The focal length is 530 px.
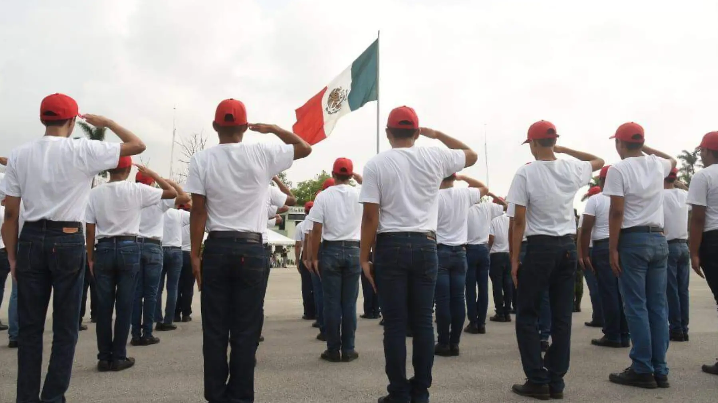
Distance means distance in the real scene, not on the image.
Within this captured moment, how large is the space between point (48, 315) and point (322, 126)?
21.5ft

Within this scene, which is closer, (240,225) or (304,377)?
(240,225)

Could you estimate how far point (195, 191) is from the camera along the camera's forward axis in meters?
3.78

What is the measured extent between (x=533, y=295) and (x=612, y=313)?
281cm

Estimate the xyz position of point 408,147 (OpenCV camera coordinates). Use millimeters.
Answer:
(399, -439, 4276)

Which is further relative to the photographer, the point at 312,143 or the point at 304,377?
the point at 312,143

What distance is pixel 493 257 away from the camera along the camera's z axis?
30.5ft

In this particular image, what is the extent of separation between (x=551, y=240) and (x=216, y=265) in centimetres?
273

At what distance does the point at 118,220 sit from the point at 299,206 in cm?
6773

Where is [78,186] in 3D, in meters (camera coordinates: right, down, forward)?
(-2.05, -0.11, 3.87)

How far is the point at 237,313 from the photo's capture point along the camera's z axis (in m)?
3.73

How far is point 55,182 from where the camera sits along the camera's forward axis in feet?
12.4

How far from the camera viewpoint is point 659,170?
5004mm

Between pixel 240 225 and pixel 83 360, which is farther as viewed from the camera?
pixel 83 360

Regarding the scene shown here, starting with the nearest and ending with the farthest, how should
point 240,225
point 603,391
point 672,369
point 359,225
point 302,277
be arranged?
point 240,225 < point 603,391 < point 672,369 < point 359,225 < point 302,277

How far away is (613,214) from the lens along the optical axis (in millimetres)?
4801

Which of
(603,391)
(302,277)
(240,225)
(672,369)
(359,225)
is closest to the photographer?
(240,225)

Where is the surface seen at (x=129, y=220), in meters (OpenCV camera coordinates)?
(-2.48, 0.20, 5.73)

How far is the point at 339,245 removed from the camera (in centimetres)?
633

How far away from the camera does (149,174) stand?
16.0ft

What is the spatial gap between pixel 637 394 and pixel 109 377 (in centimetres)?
472

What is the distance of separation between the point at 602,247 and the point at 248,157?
17.0ft

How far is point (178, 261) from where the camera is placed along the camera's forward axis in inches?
332
